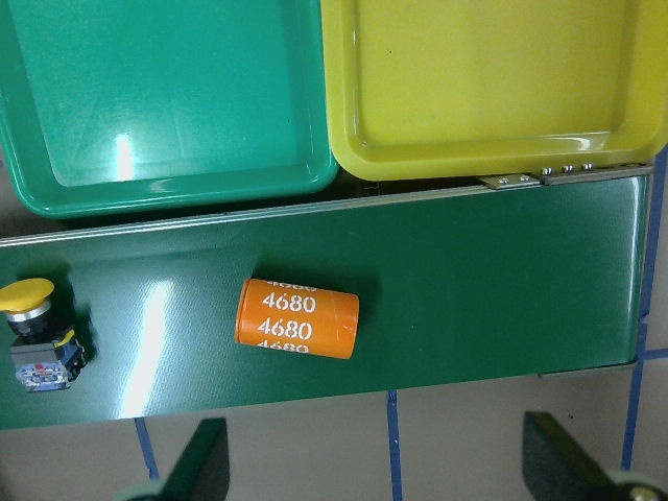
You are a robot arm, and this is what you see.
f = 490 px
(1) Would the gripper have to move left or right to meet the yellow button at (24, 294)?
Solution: Looks like left.
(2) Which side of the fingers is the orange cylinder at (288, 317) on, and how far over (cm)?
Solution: From here, 4.5cm to the left.
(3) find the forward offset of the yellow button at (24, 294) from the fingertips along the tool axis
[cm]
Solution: Still 17.2cm.
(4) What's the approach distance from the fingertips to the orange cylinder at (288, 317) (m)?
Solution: 0.169m from the fingertips.
